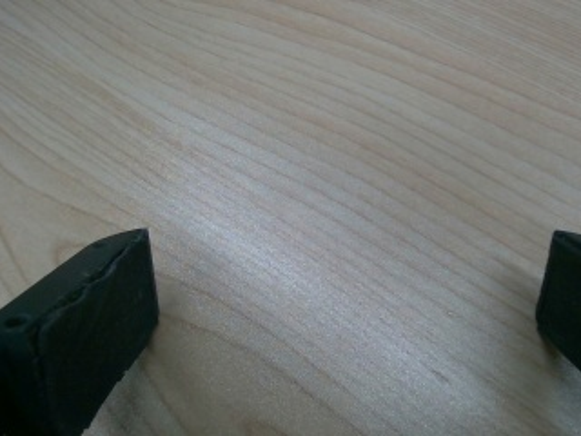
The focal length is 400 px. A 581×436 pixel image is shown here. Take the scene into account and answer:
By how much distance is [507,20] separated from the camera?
13.9 cm

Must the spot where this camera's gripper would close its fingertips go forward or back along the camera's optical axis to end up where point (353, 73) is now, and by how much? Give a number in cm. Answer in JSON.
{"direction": "forward", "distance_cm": 1.9}

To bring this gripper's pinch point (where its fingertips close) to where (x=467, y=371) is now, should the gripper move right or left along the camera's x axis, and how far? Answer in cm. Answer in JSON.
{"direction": "right", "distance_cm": 2.5}

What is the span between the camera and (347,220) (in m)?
0.11

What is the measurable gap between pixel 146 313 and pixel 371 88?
0.311ft

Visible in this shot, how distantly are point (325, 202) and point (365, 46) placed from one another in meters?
0.06

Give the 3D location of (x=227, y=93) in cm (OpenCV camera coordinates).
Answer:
(-2.0, -4.0, 12.9)

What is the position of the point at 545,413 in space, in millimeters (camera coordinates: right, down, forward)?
(56, 43, 83)

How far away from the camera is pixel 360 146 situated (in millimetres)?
117

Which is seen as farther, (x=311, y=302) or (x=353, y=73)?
(x=353, y=73)

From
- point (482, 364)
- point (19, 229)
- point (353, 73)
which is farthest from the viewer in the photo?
point (353, 73)

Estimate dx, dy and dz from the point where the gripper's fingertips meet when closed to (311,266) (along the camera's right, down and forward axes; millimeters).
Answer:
(-10, 6, -11)

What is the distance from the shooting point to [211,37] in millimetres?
142

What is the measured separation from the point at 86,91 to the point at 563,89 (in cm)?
15.6

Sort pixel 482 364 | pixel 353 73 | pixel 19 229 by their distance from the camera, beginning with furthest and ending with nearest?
pixel 353 73 → pixel 19 229 → pixel 482 364

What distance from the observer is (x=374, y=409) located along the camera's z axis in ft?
0.28

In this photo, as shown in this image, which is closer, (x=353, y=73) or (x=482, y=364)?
(x=482, y=364)

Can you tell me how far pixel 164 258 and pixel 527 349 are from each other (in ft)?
0.30

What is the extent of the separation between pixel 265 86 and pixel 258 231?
2.07 inches

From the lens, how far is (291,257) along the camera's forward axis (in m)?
0.10

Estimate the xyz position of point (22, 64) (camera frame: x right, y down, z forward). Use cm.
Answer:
(-9.2, -5.3, 13.9)

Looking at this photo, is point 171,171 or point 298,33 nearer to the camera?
point 171,171

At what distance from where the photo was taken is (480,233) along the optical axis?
102mm

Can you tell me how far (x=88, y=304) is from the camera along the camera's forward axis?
6.2 centimetres

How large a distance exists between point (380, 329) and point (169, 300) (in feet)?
0.17

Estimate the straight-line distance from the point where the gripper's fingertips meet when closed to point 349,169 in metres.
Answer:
0.02

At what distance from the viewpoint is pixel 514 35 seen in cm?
13.5
